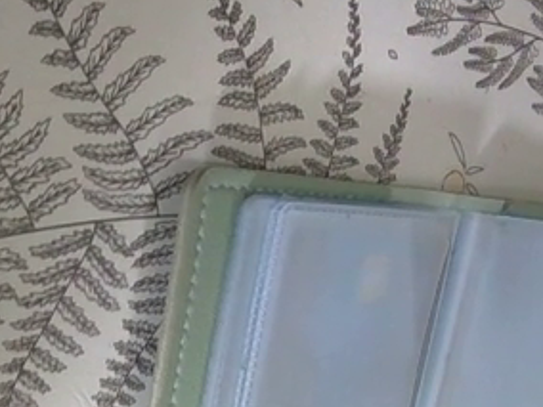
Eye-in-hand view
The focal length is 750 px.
range to the surface at column 234, row 67 (millimeters)	145
the surface at column 64, row 107 or the surface at column 368, row 75 farther away	surface at column 368, row 75
dist the surface at column 299, row 335 to the surface at column 364, row 297 (millimeters)	19
more remote of the surface at column 88, row 117 and the surface at column 299, row 335	surface at column 299, row 335
direct distance the surface at column 64, row 107–the surface at column 234, row 67 (millimeters)	36
the surface at column 262, row 337 distance from the surface at column 88, row 117 (millimeters)	56
the surface at column 262, row 337 distance to camera (millimeters)	150
range to the surface at column 364, row 297 (millimeters)	166
